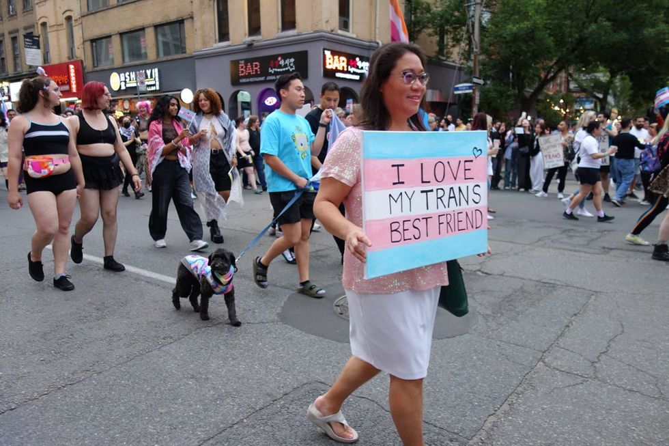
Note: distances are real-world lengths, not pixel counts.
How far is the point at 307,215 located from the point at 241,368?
5.91 feet

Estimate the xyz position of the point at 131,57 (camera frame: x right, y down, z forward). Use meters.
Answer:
(-10.55, -8.62, 26.69)

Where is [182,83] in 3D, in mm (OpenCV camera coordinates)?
(-7197, -6599, 24344)

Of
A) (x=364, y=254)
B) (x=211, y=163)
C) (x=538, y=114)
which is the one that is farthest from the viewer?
(x=538, y=114)

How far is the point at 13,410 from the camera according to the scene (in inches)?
107

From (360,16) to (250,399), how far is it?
20.6 meters

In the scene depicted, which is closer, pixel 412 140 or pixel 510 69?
pixel 412 140

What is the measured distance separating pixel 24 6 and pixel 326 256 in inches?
1432

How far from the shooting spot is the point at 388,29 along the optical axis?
21.9 m

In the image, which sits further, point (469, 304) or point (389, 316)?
point (469, 304)

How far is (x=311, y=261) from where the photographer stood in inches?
238

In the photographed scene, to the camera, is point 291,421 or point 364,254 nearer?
point 364,254

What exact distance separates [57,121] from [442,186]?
384 cm

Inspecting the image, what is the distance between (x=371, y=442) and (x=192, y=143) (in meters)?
4.77

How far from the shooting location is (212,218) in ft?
22.8

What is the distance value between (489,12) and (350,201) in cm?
2769

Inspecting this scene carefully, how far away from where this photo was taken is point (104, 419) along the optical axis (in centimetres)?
265

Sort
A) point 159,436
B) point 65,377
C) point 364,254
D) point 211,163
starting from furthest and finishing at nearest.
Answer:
point 211,163
point 65,377
point 159,436
point 364,254

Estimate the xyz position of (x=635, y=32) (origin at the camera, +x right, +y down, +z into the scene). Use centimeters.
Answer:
(1292, -818, 2208)

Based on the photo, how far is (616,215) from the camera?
371 inches

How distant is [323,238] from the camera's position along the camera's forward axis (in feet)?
24.5

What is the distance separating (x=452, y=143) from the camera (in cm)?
216

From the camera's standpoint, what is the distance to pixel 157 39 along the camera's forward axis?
25172 millimetres
